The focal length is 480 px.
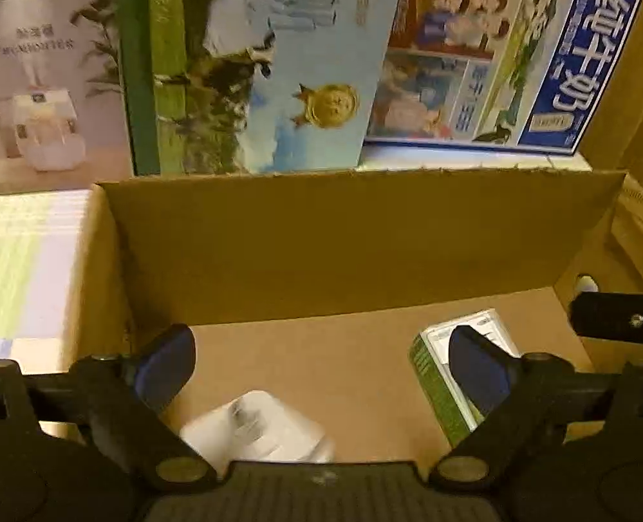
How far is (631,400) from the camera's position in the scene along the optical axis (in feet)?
0.247

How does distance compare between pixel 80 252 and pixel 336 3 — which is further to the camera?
pixel 336 3

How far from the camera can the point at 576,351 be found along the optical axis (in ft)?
1.120

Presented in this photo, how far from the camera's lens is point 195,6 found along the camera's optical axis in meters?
0.283

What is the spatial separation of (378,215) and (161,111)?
0.643ft

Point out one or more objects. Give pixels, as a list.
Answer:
- charger (258,428)

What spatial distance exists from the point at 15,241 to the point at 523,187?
1.227 feet

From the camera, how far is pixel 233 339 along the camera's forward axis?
0.311 metres

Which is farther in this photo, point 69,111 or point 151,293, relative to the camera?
point 69,111

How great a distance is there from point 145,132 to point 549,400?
352 millimetres

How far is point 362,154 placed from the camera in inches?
18.05

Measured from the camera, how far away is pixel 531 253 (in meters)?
0.329

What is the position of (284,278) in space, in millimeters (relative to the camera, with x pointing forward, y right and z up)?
(289, -22, -10)

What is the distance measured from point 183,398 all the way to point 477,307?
0.223m

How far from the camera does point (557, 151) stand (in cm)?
51.1

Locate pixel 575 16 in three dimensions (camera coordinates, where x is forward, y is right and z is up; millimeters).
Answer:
(377, 250, 233)

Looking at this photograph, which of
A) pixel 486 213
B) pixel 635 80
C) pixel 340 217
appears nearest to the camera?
pixel 340 217

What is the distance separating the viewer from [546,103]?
458 mm
